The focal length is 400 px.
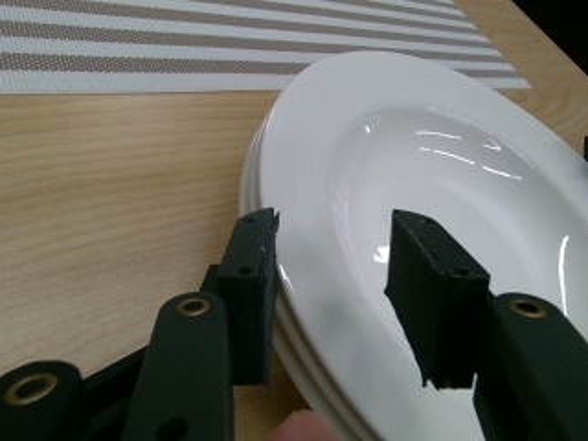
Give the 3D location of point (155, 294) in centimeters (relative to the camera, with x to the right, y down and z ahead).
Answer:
(-5.1, 2.7, 14.7)

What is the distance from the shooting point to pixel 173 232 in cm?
16.3

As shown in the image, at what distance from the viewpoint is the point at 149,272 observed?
151 mm

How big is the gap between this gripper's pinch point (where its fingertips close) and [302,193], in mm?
25

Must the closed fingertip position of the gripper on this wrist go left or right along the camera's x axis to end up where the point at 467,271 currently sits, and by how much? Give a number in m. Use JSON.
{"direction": "right", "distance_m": 0.021}

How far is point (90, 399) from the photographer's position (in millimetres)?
62

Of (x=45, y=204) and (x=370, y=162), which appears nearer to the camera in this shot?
(x=45, y=204)

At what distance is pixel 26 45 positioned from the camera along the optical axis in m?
0.185

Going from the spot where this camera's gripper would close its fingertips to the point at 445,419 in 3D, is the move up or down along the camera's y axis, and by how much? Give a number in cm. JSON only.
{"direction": "down", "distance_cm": 3.9}

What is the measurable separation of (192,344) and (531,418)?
0.049 meters

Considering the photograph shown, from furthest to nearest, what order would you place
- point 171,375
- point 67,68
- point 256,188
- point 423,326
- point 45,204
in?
point 67,68 > point 45,204 > point 256,188 > point 423,326 > point 171,375

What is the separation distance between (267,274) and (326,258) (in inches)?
1.34

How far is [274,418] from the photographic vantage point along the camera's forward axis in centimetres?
13.9

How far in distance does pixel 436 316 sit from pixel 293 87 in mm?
121

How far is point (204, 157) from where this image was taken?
0.191 meters

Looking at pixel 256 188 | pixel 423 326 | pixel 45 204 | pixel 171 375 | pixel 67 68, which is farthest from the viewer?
pixel 67 68

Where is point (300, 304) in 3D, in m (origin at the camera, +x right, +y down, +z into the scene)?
(0.002, 0.020, 0.094)

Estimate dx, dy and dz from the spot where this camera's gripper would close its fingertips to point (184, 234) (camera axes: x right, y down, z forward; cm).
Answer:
(-5.6, -0.2, 5.2)

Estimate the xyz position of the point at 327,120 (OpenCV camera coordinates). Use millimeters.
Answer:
(14, -42, 168)

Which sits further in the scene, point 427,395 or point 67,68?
point 67,68

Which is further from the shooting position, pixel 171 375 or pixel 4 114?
pixel 4 114

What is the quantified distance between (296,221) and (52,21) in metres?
0.177

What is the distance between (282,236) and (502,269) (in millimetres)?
142

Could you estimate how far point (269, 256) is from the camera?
3.52 inches

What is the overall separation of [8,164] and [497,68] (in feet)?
1.371

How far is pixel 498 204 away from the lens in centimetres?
21.5

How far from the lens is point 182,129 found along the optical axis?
0.195 metres
